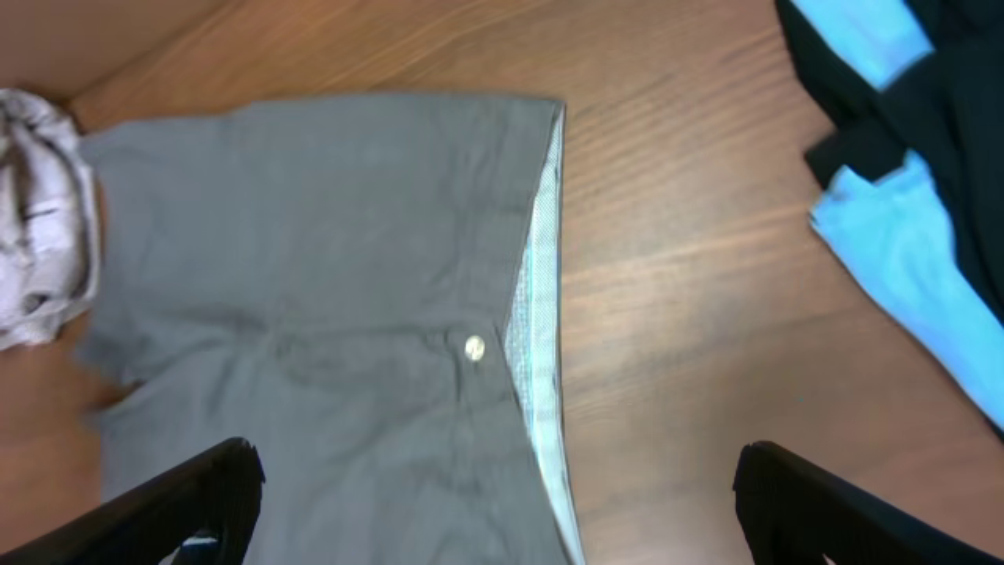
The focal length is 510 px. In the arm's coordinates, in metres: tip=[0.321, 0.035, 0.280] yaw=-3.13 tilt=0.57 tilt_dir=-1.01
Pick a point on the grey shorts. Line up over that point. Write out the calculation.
Grey shorts: at (319, 218)
Going straight down, the gripper lands at: (626, 346)
Offset right in the image ≈ -0.275 m
Offset up in the image ≈ 0.108 m
Image right, in the arm's axes = (cos(yaw), sin(yaw)) = (cos(-3.13), sin(-3.13)) = (-1.000, -0.012)
Image up, in the arm's axes = (-sin(yaw), cos(yaw)) = (0.012, -1.000)
Move = offset right × image right + offset up × image up = -0.275 × (-1.000, -0.012) + 0.108 × (0.012, -1.000) = (0.276, -0.105) m
New position = tip + move = (0.321, 0.035) + (0.276, -0.105) = (0.597, -0.070) m
Distance to move = √(0.276² + (-0.105)²) = 0.295 m
Already lined up (within 0.02 m)? 0.295 ≥ 0.02, so no
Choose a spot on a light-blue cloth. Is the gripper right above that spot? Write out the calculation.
Light-blue cloth: at (880, 222)
Going straight down, the gripper lands at: (626, 346)
Offset right in the image ≈ 0.150 m
Offset up in the image ≈ 0.079 m
Image right, in the arm's axes = (cos(yaw), sin(yaw)) = (cos(-3.13), sin(-3.13)) = (-1.000, -0.012)
Image up, in the arm's axes = (-sin(yaw), cos(yaw)) = (0.012, -1.000)
Move = offset right × image right + offset up × image up = 0.150 × (-1.000, -0.012) + 0.079 × (0.012, -1.000) = (-0.149, -0.081) m
New position = tip + move = (0.321, 0.035) + (-0.149, -0.081) = (0.172, -0.046) m
Distance to move = √((-0.149)² + (-0.081)²) = 0.170 m
Lined up (within 0.02 m)? 0.170 ≥ 0.02, so no
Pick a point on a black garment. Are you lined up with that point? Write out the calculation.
Black garment: at (935, 115)
Going straight down, the gripper lands at: (626, 346)
Offset right in the image ≈ 0.174 m
Offset up in the image ≈ 0.137 m
Image right, in the arm's axes = (cos(yaw), sin(yaw)) = (cos(-3.13), sin(-3.13)) = (-1.000, -0.012)
Image up, in the arm's axes = (-sin(yaw), cos(yaw)) = (0.012, -1.000)
Move = offset right × image right + offset up × image up = 0.174 × (-1.000, -0.012) + 0.137 × (0.012, -1.000) = (-0.172, -0.139) m
New position = tip + move = (0.321, 0.035) + (-0.172, -0.139) = (0.149, -0.104) m
Distance to move = √((-0.172)² + (-0.139)²) = 0.221 m
Lined up (within 0.02 m)? 0.221 ≥ 0.02, so no
